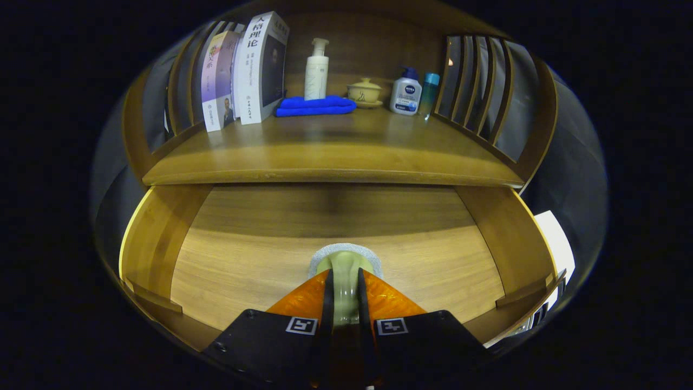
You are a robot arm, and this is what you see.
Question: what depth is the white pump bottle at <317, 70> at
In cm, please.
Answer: 23.4

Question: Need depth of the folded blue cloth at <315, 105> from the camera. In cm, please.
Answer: 24.9

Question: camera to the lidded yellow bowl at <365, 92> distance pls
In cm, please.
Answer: 28.9

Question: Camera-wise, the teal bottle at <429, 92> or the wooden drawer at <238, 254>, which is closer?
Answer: wooden drawer

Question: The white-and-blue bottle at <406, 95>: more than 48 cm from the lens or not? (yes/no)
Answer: no

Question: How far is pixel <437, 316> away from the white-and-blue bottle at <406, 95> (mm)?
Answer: 407

